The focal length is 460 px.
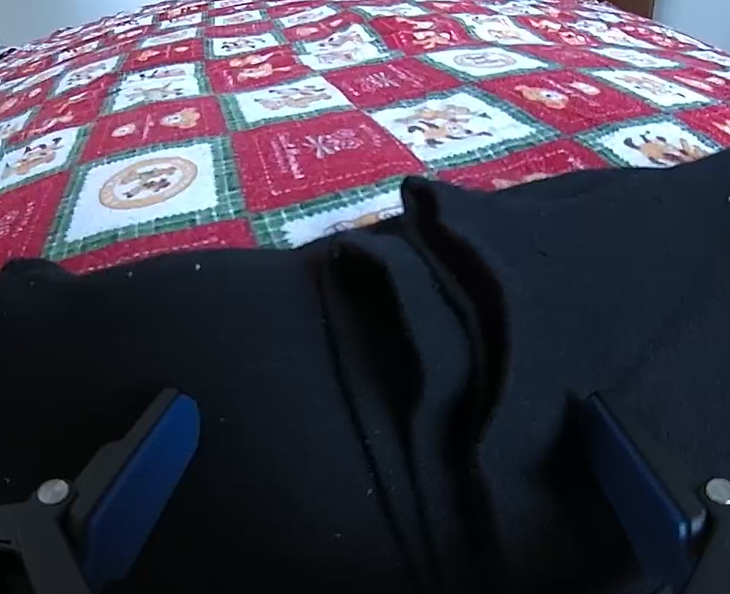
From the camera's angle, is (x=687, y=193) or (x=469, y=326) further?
(x=687, y=193)

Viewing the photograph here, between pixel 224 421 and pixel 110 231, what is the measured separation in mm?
123

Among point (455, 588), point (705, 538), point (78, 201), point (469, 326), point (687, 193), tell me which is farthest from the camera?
point (78, 201)

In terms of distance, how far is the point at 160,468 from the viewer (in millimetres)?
84

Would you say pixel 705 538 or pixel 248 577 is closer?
pixel 705 538

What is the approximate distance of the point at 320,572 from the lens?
0.084 m

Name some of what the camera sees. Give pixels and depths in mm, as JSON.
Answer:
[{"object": "black pants", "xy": [398, 351], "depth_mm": 106}, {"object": "bed", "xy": [323, 112], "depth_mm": 275}]

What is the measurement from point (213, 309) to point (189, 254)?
0.028 m

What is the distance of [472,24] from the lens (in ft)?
1.474

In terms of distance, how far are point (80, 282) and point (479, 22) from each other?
1.694 ft

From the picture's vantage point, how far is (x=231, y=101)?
301mm

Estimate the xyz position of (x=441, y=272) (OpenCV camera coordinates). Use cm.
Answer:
(1.9, -0.6, 11.2)

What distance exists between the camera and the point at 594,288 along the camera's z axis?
0.116 metres

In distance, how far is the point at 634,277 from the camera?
0.119 meters

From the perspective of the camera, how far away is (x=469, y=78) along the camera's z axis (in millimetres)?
307

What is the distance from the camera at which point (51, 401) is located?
10.0cm

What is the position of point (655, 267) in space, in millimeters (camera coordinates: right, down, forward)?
(90, -8, 121)

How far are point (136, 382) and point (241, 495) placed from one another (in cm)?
4.0
